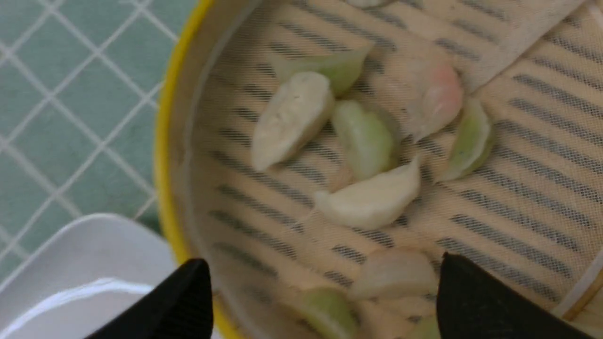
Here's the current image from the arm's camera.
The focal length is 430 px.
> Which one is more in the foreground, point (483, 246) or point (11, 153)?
Of point (483, 246) and point (11, 153), the camera is closer to point (483, 246).
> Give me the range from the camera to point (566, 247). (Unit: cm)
In camera coordinates, point (566, 247) has a depth of 23.0 cm.
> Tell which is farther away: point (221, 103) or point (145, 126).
Comparing point (221, 103) with point (145, 126), the object at greater depth is point (145, 126).
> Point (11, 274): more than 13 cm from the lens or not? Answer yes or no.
yes
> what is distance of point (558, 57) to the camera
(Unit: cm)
The distance between the camera and point (558, 57) comes out to 24.3 cm.
